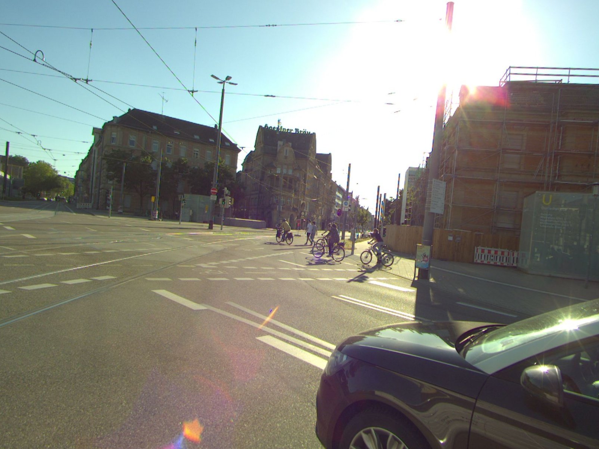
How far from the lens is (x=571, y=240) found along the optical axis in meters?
17.6

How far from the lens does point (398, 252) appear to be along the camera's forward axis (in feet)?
91.6

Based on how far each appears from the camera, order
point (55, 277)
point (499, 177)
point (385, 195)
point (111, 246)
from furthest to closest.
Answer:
1. point (499, 177)
2. point (385, 195)
3. point (111, 246)
4. point (55, 277)

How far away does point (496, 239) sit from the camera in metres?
23.0

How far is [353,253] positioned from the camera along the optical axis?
23130 mm

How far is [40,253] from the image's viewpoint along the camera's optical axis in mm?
10355

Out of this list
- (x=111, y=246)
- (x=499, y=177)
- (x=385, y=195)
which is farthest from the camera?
(x=499, y=177)

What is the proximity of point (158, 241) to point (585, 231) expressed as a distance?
20.8m

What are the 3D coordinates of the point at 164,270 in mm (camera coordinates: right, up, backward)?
(-3285, -1093, -9290)

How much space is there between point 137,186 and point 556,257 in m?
70.1

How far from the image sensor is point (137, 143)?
71.9 metres

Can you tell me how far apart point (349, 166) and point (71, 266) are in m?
29.0

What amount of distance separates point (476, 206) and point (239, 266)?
20607 millimetres

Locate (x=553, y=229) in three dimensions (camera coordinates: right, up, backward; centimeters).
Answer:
(1286, -25, -1789)

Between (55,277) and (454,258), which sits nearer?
(55,277)

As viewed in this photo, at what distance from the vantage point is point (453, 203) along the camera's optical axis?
86.1 ft

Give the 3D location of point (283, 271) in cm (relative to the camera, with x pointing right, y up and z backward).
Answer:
(-50, -145, -1171)

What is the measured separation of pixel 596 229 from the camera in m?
17.2

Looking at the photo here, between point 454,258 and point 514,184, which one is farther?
point 514,184

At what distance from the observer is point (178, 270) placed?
9.54m

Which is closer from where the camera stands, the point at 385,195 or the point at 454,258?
the point at 385,195

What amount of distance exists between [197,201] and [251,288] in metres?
52.6

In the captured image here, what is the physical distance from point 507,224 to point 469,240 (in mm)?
5501
